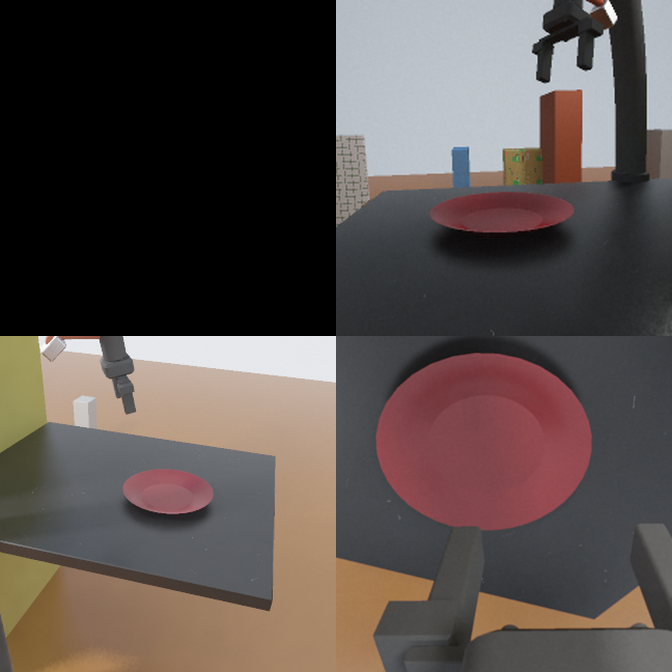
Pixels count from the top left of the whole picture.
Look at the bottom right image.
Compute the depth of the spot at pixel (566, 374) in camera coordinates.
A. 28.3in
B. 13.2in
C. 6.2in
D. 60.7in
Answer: B
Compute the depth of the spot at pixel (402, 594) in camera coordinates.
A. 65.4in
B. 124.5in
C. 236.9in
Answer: A
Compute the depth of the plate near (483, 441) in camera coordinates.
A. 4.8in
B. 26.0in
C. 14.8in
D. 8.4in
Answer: C
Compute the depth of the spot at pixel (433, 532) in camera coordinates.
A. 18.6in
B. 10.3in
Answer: A
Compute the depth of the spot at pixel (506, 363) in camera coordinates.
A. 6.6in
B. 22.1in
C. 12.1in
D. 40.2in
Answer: C
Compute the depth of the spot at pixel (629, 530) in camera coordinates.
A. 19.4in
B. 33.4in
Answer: A
